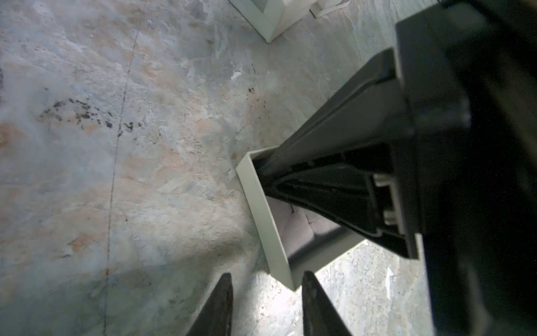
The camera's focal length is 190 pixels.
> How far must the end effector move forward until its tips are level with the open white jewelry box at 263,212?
2.8 centimetres or so.
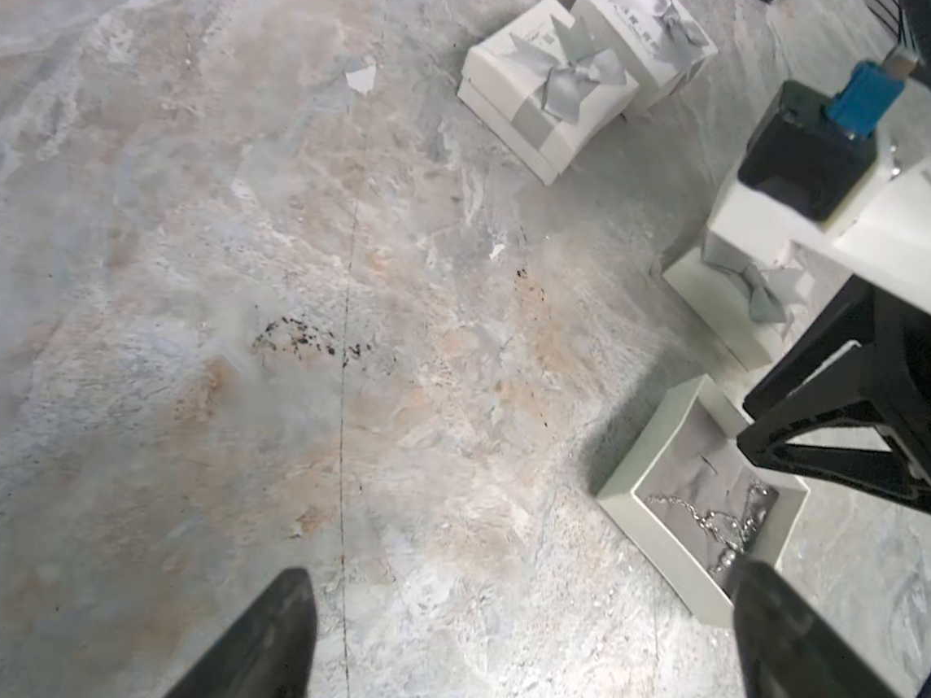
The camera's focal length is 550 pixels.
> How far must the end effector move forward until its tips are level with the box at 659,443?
12.9 centimetres or so.
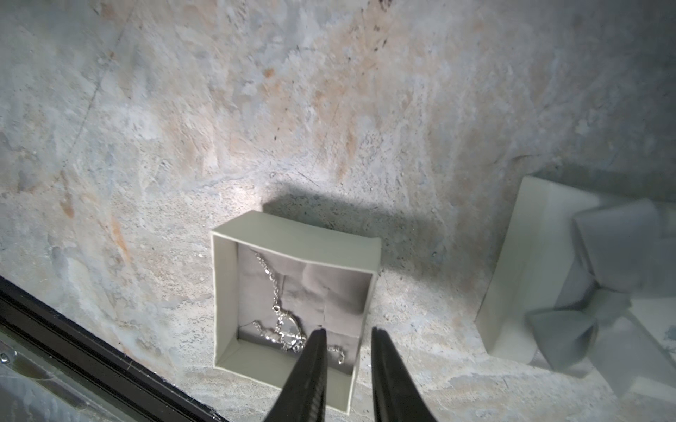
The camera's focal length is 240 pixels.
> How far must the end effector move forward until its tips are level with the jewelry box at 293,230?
4.1 centimetres or so.
